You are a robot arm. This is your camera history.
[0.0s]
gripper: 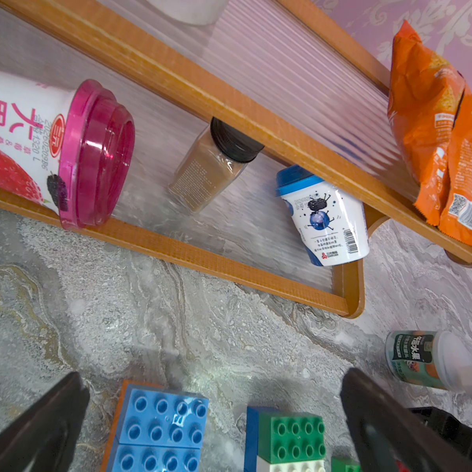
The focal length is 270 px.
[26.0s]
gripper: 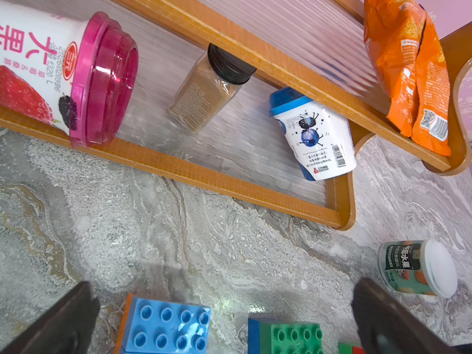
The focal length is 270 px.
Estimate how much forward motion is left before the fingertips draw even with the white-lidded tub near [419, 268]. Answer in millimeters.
Around 182 mm.
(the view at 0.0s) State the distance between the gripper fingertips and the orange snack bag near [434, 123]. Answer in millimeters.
Around 216 mm.
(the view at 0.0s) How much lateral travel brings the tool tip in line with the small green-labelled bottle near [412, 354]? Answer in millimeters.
263 mm to the right.
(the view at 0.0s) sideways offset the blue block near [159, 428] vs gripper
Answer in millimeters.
40 mm to the left.
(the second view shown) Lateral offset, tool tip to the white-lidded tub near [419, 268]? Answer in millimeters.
258 mm to the right.
